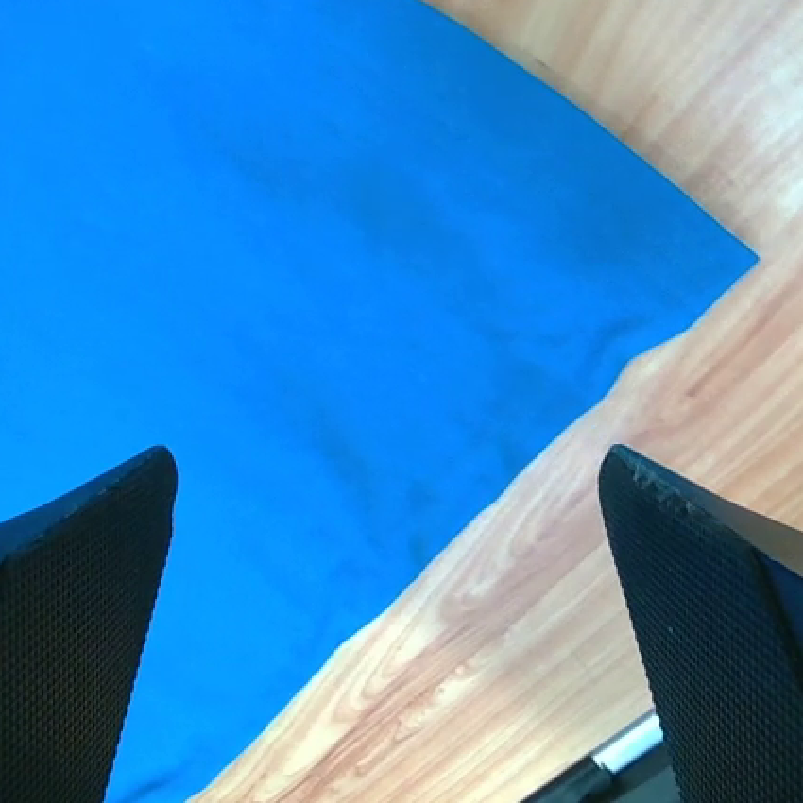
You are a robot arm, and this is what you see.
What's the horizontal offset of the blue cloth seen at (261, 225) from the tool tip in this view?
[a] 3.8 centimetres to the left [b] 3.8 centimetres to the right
a
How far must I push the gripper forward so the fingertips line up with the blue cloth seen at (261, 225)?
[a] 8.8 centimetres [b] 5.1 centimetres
a
